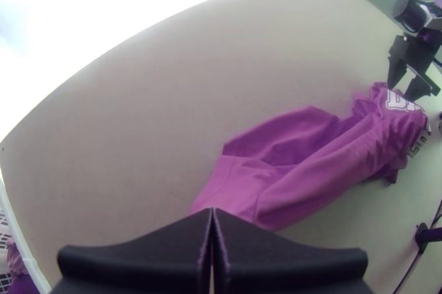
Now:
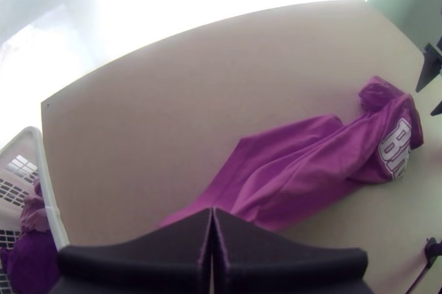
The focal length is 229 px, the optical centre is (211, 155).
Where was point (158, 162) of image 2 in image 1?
[115, 199]
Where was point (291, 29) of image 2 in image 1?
[245, 17]
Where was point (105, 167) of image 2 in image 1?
[66, 211]
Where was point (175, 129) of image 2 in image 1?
[127, 160]
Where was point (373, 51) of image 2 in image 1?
[340, 27]
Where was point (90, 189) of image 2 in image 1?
[57, 236]
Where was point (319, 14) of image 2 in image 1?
out of view
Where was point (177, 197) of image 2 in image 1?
[141, 235]
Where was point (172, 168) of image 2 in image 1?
[130, 204]
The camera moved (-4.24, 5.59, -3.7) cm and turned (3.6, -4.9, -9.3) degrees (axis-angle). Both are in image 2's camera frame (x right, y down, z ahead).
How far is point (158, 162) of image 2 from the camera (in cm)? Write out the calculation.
Same point in image 1: (115, 199)
Lens distortion: too large to triangulate
Depth ≈ 37.2 cm
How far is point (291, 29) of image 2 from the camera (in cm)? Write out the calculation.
Same point in image 1: (245, 17)
Lens distortion: too large to triangulate
Depth ≈ 51.1 cm
